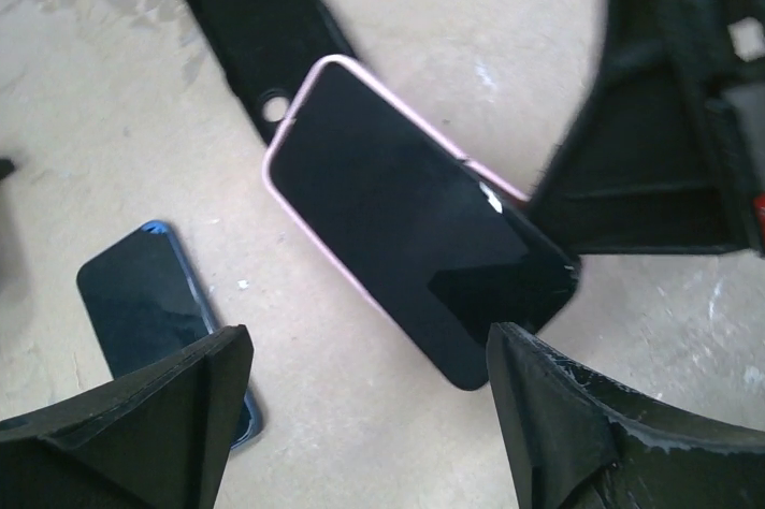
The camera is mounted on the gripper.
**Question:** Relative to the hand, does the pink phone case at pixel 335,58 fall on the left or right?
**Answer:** left

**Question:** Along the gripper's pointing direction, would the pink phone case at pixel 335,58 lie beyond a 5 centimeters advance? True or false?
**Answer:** true

